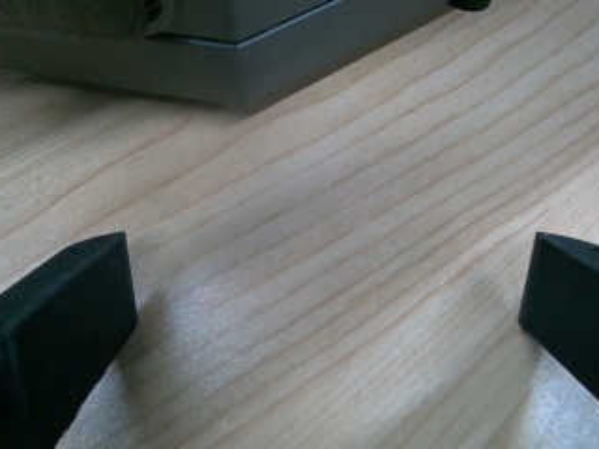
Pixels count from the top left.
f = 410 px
> How far is pixel (88, 362) from me, looking through this camera? (in inches) Tell me briefly.
Estimated at 2.8 in.
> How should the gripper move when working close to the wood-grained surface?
It should descend slowly and avoid pressing or dragging its fingers against the surface, so as not to scratch it.
> Depth of the wooden table @ (339, 206) from the viewer? (in inches) Tell me briefly.
About 4.9 in from the camera.
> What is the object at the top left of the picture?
It is a dark grey, angular object resembling the casing of a device, and it is only partly in view.
> what is distance between the wooden table @ (339, 206) and pixel (102, 352)
(in inches) Tell me briefly.
I'd say 3.0 in.
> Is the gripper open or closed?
The gripper is open.
